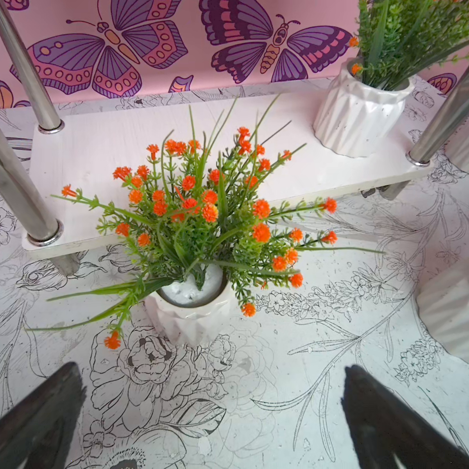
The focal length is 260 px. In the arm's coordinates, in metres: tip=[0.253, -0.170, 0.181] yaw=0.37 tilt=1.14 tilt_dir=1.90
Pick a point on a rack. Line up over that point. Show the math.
Rack: at (154, 134)
Going straight down, the gripper lands at: (194, 421)
Gap right in the picture ≈ -0.069 m
Gap up in the picture ≈ 0.289 m
Picture right, in the arm's axes = (cos(yaw), sin(yaw)) = (cos(0.37), sin(0.37)) = (0.932, 0.362)
Picture up, in the arm's axes = (-sin(yaw), cos(yaw)) = (-0.362, 0.932)
Move = gap right × picture right + gap up × picture up = -0.069 × (0.932, 0.362) + 0.289 × (-0.362, 0.932) = (-0.169, 0.244) m
New position = tip + move = (0.253, -0.170) + (-0.169, 0.244) = (0.084, 0.074) m
Distance to move = √((-0.169)² + 0.244²) = 0.297 m
Lined up before moving (within 0.02 m)? 0.297 ≥ 0.02, so no
